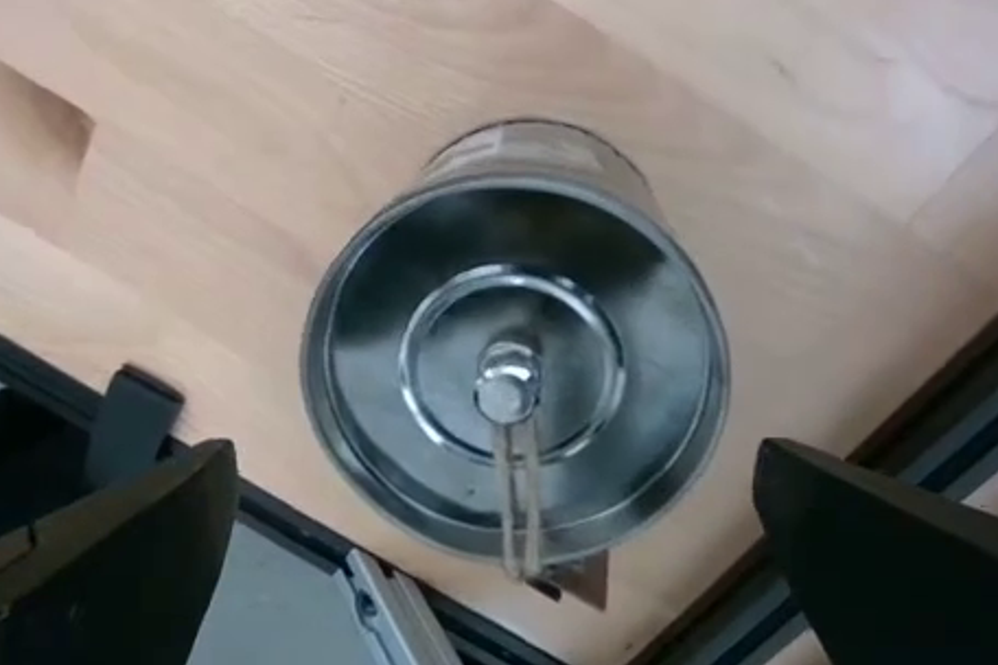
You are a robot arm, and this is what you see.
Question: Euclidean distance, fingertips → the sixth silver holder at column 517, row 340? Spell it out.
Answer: Two centimetres.

